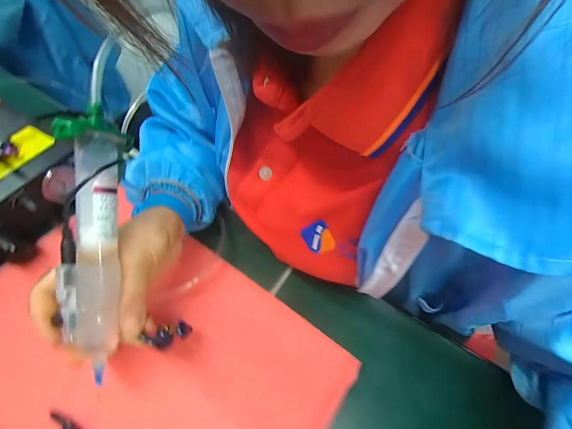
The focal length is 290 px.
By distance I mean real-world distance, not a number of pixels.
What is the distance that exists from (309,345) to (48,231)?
1.041ft

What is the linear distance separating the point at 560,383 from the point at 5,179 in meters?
0.522

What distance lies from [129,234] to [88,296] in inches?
2.04

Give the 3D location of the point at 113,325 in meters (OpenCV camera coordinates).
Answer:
(-0.130, 0.083, 0.219)

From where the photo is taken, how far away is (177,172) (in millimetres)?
305

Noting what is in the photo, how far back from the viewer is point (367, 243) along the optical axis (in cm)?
18.9

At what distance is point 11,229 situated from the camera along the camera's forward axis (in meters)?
0.303

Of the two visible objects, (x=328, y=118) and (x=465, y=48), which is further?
(x=328, y=118)

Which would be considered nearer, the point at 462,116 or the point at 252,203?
the point at 462,116

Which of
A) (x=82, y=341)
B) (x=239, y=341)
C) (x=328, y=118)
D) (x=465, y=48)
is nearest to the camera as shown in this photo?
(x=465, y=48)

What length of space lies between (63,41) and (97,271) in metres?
0.795

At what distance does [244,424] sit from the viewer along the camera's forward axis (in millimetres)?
233

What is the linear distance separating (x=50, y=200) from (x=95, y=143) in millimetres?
188

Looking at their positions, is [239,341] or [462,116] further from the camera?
[239,341]

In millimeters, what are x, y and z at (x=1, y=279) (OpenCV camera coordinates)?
(-308, 70, 316)

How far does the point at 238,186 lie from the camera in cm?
27.9

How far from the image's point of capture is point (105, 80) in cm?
81.2

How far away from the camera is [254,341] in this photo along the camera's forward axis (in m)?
0.264

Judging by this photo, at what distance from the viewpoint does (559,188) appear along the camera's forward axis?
104mm

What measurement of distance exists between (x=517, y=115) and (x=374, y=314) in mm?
234

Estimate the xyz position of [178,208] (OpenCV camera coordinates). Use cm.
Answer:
(-10.9, -0.6, 29.5)

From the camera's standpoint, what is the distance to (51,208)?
0.335m

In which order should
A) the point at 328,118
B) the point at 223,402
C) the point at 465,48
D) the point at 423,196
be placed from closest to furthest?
the point at 465,48, the point at 423,196, the point at 328,118, the point at 223,402
